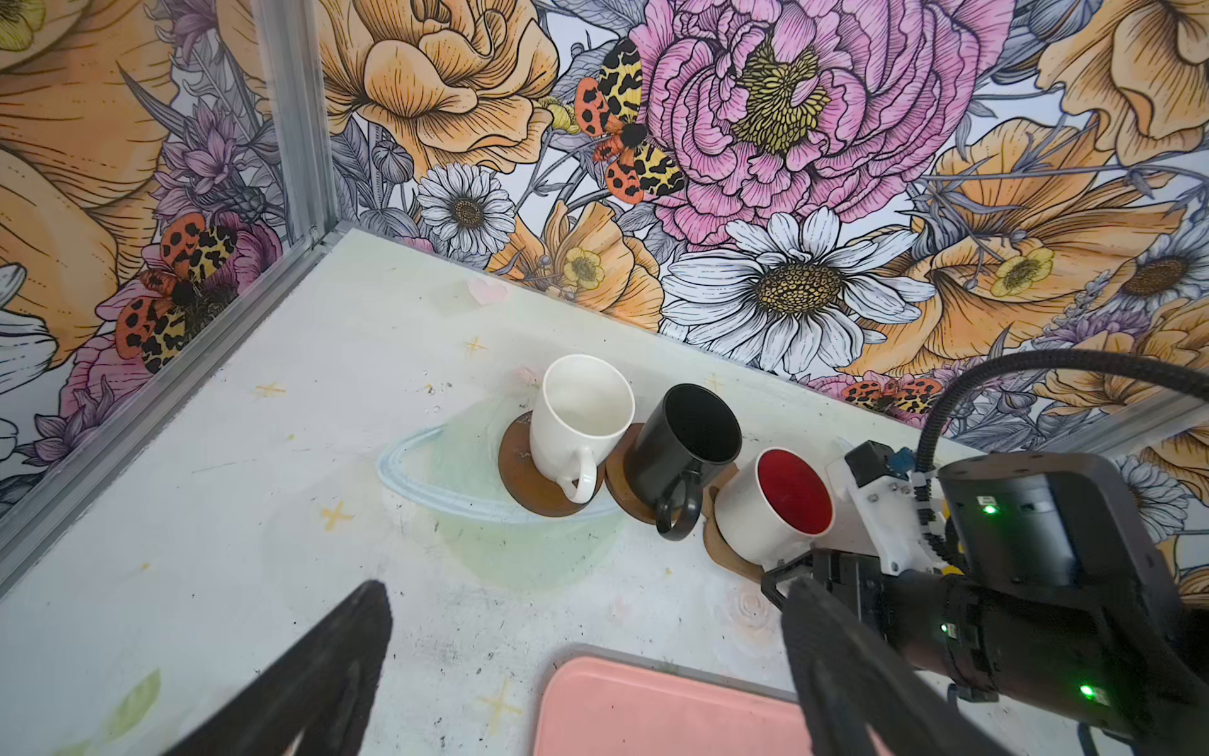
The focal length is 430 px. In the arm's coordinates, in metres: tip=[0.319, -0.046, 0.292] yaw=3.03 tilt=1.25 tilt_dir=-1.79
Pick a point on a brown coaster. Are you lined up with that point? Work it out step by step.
Brown coaster: at (539, 494)
Spot straight below the gripper: (455, 743)
Error right in the image: about 0.041 m
Error up in the image: about 0.170 m
Image right, in the arm's axes = (cos(yaw), sin(yaw)) = (cos(3.03), sin(3.03)) = (-0.994, 0.111)
Image up, in the arm's axes = (-sin(yaw), cos(yaw)) = (-0.111, -0.994)
Move = error right * image right + error up * image up = 0.041 * (-0.994, 0.111) + 0.170 * (-0.111, -0.994) = (-0.060, -0.164) m
Target = tip + move = (0.319, -0.046) + (-0.060, -0.164) = (0.259, -0.210) m
Length of the move = sqrt((-0.060)^2 + (-0.164)^2) = 0.175 m
Lined up (within 0.02 m)? 0.175 >= 0.02, so no
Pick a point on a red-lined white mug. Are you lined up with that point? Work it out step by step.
Red-lined white mug: at (774, 515)
Spot straight below the gripper: (455, 743)
Error right in the image: about 0.240 m
Error up in the image: about 0.142 m
Image right, in the arm's axes = (cos(yaw), sin(yaw)) = (cos(3.03), sin(3.03)) = (-0.994, 0.111)
Image up, in the arm's axes = (-sin(yaw), cos(yaw)) = (-0.111, -0.994)
Move = error right * image right + error up * image up = 0.240 * (-0.994, 0.111) + 0.142 * (-0.111, -0.994) = (-0.254, -0.115) m
Target = tip + move = (0.319, -0.046) + (-0.254, -0.115) = (0.065, -0.161) m
Length of the move = sqrt((-0.254)^2 + (-0.115)^2) = 0.279 m
Lined up (within 0.02 m)? 0.279 >= 0.02, so no
